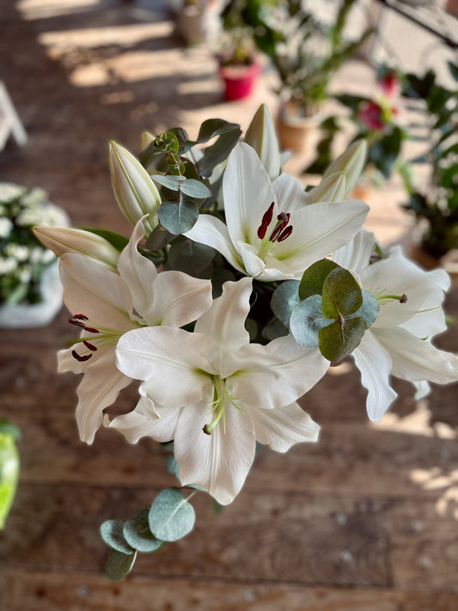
### For this image, determine the depth of the white lily flower at (x=218, y=393).
0.681 m

### Work out how far the point at (x=89, y=365) is from the camera's viewpoint.
0.685 m

### Measure the terracotta pot at (x=295, y=129) to the lily bouquet at (x=235, y=312), straight line.
1.174 m

